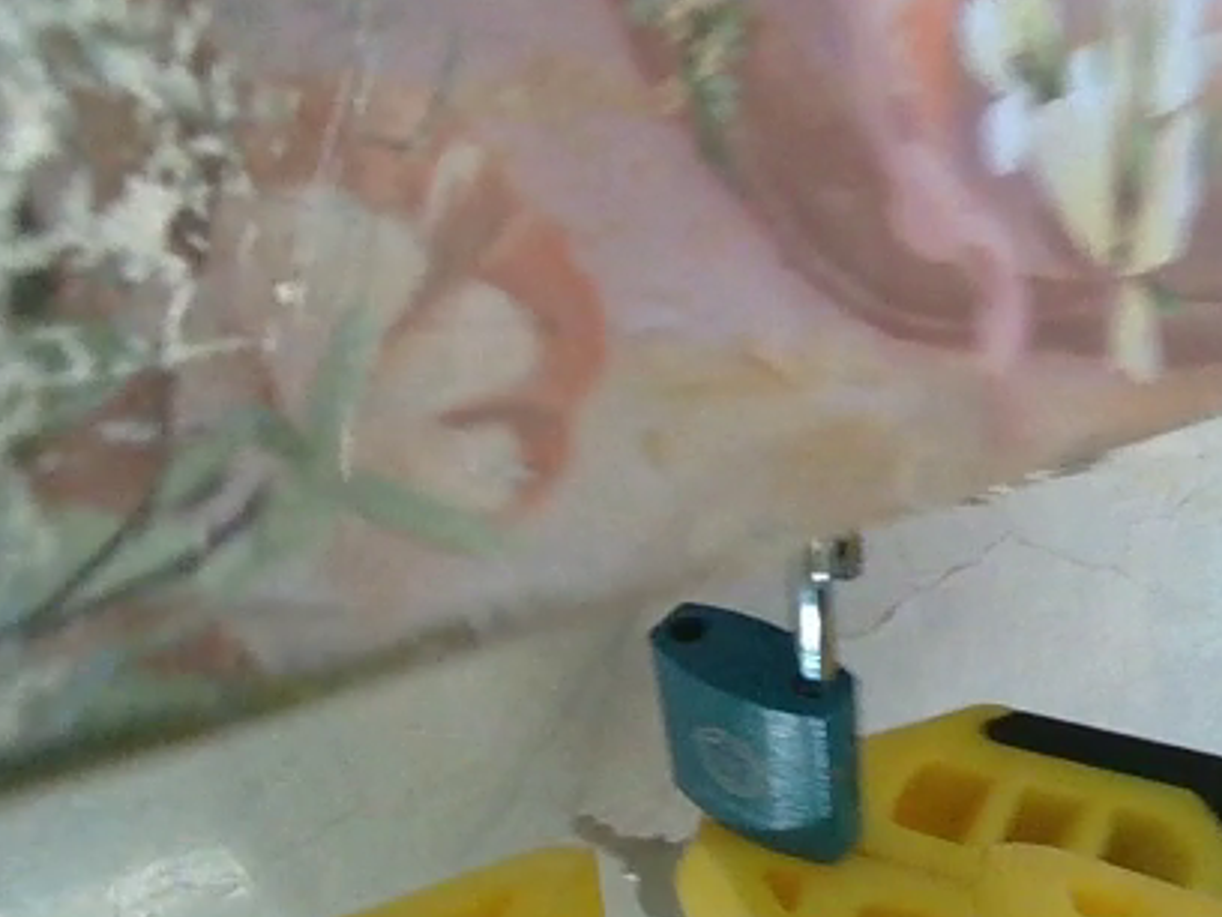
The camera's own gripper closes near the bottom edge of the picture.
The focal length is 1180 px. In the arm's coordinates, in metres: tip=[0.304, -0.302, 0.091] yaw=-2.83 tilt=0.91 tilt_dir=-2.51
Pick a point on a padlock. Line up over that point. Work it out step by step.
Padlock: pixel (759, 696)
Spot straight below the gripper: (312, 686)
Gap right in the picture: about 0.023 m
Gap up in the picture: about 0.005 m
Picture right, in the arm's axes = (cos(yaw), sin(yaw)) = (cos(-2.83), sin(-2.83)) = (-0.952, -0.307)
Picture up, in the arm's axes = (-sin(yaw), cos(yaw)) = (0.307, -0.952)
Move = gap right * picture right + gap up * picture up = 0.023 * (-0.952, -0.307) + 0.005 * (0.307, -0.952) = (-0.020, -0.012) m
Target = tip + move = (0.304, -0.302) + (-0.020, -0.012) = (0.284, -0.314) m
Length of the move = sqrt((-0.020)^2 + (-0.012)^2) = 0.023 m
Lined up before the move (within 0.02 m)? 0.023 >= 0.02, so no
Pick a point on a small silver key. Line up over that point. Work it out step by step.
Small silver key: pixel (648, 861)
Spot straight below the gripper: (312, 686)
Gap right in the picture: about 0.031 m
Gap up in the picture: about -0.028 m
Picture right, in the arm's axes = (cos(yaw), sin(yaw)) = (cos(-2.83), sin(-2.83)) = (-0.952, -0.307)
Picture up, in the arm's axes = (-sin(yaw), cos(yaw)) = (0.307, -0.952)
Move = gap right * picture right + gap up * picture up = 0.031 * (-0.952, -0.307) + (-0.028) * (0.307, -0.952) = (-0.038, 0.017) m
Target = tip + move = (0.304, -0.302) + (-0.038, 0.017) = (0.266, -0.285) m
Length of the move = sqrt((-0.038)^2 + 0.017^2) = 0.042 m
Lined up before the move (within 0.02 m)? 0.042 >= 0.02, so no
